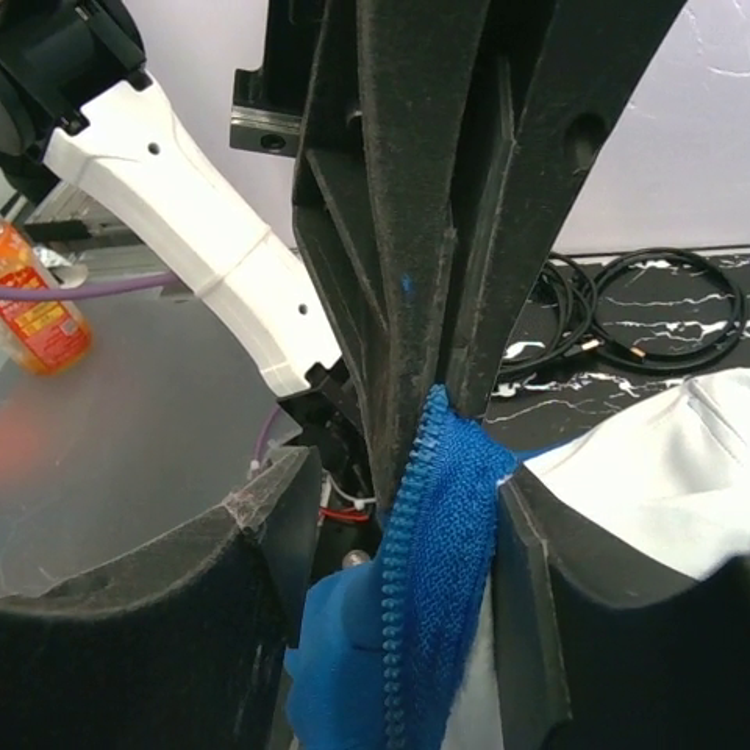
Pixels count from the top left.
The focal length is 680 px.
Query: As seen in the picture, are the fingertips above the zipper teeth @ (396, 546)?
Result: yes
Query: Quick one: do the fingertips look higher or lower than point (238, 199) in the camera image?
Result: lower
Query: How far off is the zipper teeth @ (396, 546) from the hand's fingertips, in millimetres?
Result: approximately 35mm
